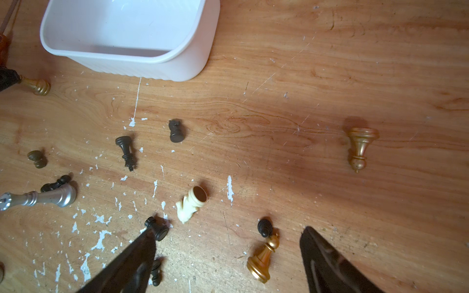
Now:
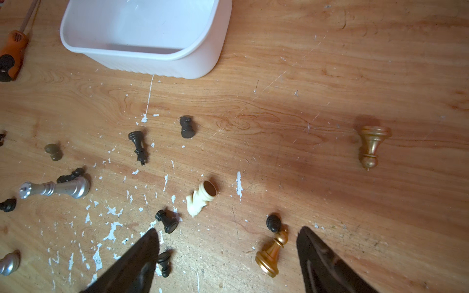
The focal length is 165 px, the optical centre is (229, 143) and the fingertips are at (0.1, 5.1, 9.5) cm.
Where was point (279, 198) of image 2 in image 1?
[270, 201]
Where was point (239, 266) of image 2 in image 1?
[230, 272]
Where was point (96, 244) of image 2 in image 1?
[83, 254]
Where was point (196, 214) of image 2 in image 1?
[186, 220]
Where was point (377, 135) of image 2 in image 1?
[365, 137]
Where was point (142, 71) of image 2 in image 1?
[129, 74]
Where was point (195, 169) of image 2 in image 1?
[185, 174]
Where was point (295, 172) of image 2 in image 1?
[286, 175]
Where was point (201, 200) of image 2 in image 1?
[192, 206]
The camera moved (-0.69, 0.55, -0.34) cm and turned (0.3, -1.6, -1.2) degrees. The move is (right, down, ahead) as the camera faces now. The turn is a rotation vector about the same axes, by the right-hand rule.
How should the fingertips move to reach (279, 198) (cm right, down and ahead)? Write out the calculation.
In image 1: (270, 201)
Lens distortion: small
Without the rotation = (270, 201) rotated by (-0.3, 1.6, 1.2) degrees = (274, 203)
Parallax in x = 274 - 279 = -5 px, too small to triangulate
Estimated depth: about 19.0 cm
Right of the camera: about 5.7 cm
Down from the camera: about 5.9 cm
From the fingertips = (right, down, depth) - fingertips = (5.7, 5.9, 19.0) - (0.1, 5.1, 9.5) = (5.6, 0.8, 9.5) cm
Between the fingers? no
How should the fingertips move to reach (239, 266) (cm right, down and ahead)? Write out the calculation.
In image 1: (230, 272)
Lens distortion: small
Without the rotation = (230, 272) rotated by (-0.3, 1.6, 1.2) degrees = (232, 273)
Parallax in x = 232 - 239 = -7 px, too small to triangulate
Estimated depth: about 18.7 cm
Right of the camera: about 1.1 cm
Down from the camera: about 13.1 cm
From the fingertips = (right, down, depth) - fingertips = (1.1, 13.1, 18.7) - (0.1, 5.1, 9.5) = (1.0, 8.0, 9.2) cm
Between the fingers? no
